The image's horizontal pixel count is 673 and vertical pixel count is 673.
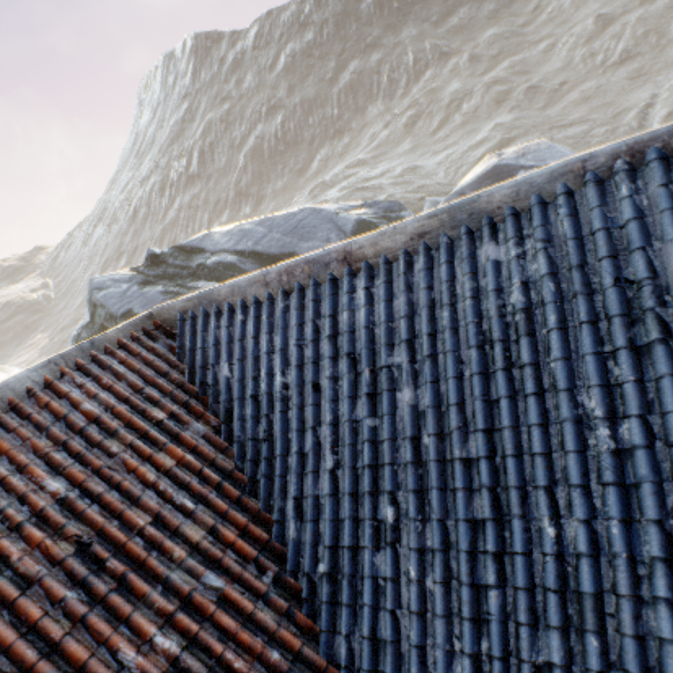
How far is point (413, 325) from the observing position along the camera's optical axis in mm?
4208

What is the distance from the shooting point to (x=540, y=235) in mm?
3752

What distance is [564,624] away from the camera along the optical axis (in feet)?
9.96

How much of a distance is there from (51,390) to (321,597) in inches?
123

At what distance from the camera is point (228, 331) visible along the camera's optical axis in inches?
213

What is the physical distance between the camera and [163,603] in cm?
364

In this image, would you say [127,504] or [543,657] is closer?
[543,657]

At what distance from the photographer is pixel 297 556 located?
4214 mm

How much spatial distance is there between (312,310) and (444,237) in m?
1.36

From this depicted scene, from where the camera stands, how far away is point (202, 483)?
182 inches

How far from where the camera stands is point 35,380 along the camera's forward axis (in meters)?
4.82

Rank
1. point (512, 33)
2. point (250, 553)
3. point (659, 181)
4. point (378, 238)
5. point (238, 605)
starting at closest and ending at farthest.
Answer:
1. point (659, 181)
2. point (238, 605)
3. point (250, 553)
4. point (378, 238)
5. point (512, 33)

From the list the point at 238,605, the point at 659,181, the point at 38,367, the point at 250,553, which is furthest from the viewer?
the point at 38,367

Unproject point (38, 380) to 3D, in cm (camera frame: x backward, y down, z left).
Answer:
(-484, 42, 284)

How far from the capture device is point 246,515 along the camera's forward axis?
14.8ft

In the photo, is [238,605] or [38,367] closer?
[238,605]

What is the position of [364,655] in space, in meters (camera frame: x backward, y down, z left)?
(-3.60, 2.24, -0.19)

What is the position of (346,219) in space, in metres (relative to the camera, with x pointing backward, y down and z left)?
(-21.61, -4.79, -0.35)

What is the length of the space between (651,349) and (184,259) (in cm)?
2086

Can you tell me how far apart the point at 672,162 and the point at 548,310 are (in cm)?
118

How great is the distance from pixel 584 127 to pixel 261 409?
47.9 meters

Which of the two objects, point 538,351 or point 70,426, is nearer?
point 538,351

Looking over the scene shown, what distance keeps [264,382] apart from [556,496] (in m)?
2.70
